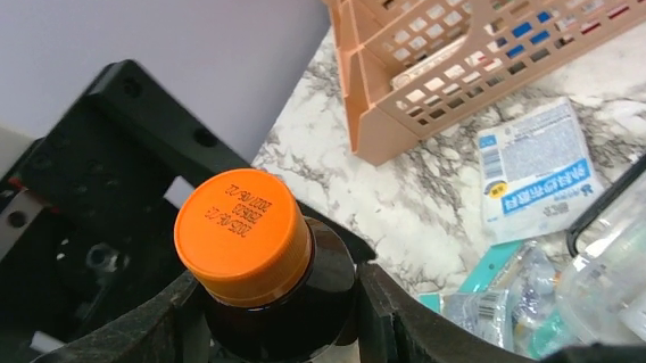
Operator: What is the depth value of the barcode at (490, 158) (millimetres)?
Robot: 406 mm.
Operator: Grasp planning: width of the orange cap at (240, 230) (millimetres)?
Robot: 26 mm.
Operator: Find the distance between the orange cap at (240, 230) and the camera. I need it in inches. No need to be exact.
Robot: 4 in.
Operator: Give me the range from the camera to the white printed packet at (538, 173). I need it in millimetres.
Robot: 373 mm.
